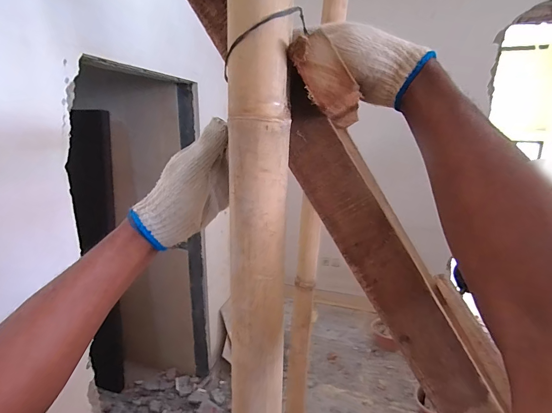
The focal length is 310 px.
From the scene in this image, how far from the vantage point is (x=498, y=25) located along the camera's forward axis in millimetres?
1872

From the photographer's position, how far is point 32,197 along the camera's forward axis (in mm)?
879

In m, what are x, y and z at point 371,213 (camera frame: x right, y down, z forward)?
(0.089, 0.006, 0.285)

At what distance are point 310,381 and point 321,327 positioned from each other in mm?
749

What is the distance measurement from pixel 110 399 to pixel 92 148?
1500 millimetres

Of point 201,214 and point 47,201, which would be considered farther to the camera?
point 47,201

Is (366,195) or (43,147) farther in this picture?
(43,147)

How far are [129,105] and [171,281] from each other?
1.206m

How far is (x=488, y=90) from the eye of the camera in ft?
6.206

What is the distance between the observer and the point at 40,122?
2.896ft

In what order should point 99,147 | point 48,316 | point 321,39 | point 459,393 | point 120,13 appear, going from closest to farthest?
point 321,39 → point 48,316 → point 459,393 → point 120,13 → point 99,147

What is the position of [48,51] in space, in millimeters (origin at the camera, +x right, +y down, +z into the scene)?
(-650, -444, 878)

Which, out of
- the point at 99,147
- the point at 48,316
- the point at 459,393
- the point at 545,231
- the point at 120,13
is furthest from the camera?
the point at 99,147

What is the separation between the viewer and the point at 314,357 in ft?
7.395

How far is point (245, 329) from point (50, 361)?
17.5 cm

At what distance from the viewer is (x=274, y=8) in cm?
22.7

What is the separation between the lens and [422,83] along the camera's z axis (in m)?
0.302

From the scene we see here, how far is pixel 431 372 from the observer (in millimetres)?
312

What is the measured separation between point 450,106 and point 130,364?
241.1 cm

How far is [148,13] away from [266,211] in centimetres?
119.1

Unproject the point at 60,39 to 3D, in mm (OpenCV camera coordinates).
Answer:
(-633, -490, 904)

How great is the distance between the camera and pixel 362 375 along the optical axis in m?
2.048

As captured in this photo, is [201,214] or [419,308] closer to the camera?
[419,308]
